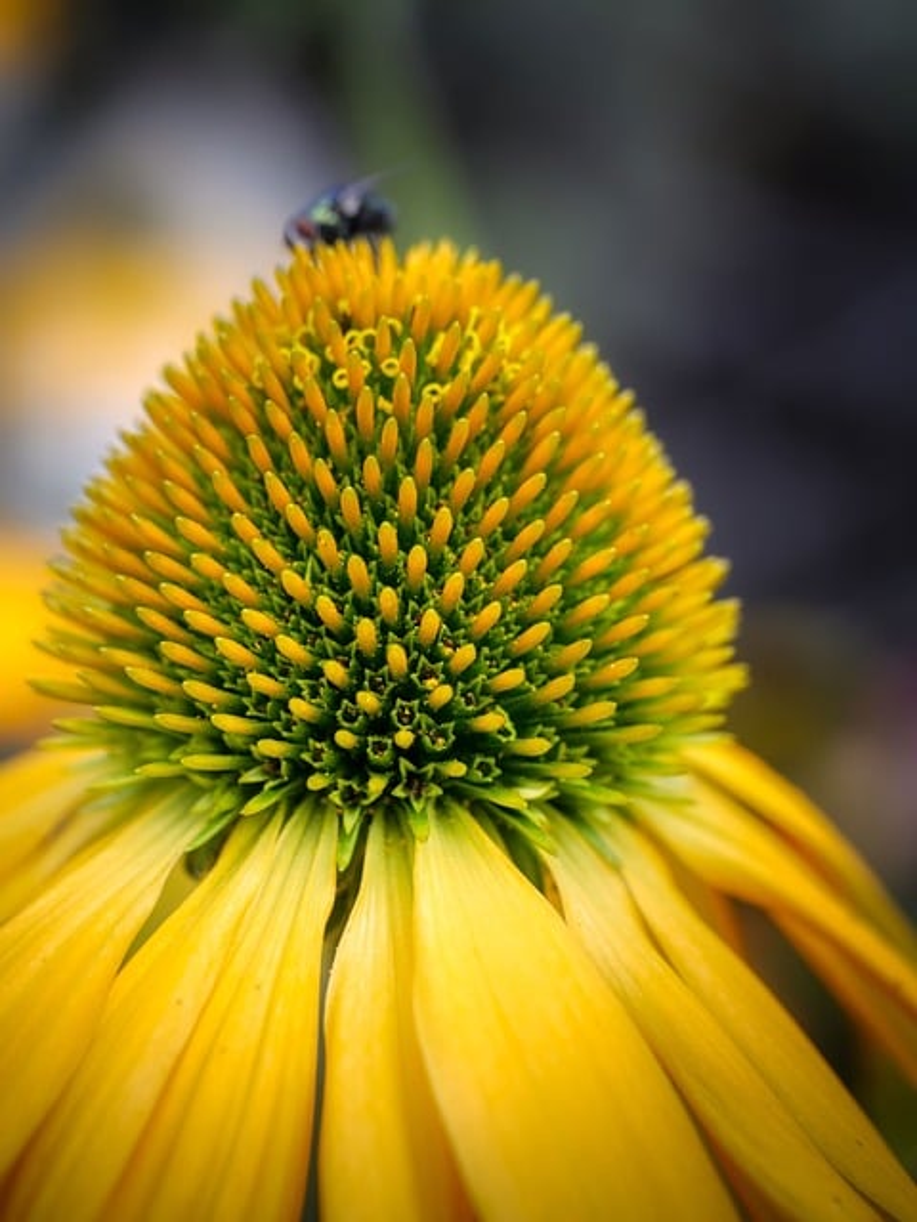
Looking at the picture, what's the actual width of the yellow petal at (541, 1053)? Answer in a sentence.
It's about 1.0 centimeters across.

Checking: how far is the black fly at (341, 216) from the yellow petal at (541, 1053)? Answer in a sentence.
I get 5.7 centimeters.

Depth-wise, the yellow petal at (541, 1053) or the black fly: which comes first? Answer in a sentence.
The yellow petal sits closer.

